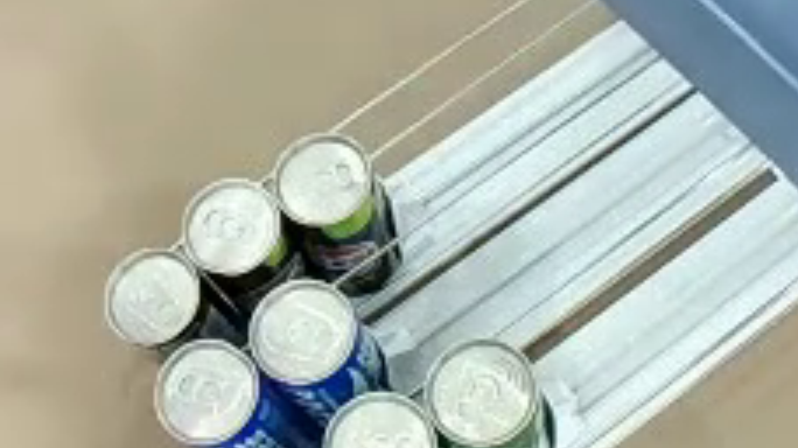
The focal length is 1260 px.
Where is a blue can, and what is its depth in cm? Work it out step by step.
Pixel: (313, 344)
Opposite edges: (271, 378), (357, 318)
Apparent span = √((357 - 271)² + (378 - 318)²) = 105 px
Actual span ≈ 5.0 cm
Distance from the camera = focal length · actual span / apparent span = 1260 · 5.0 / 105 = 60.0 cm
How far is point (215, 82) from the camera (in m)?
0.809
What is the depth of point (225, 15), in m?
0.831
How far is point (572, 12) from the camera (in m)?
0.812
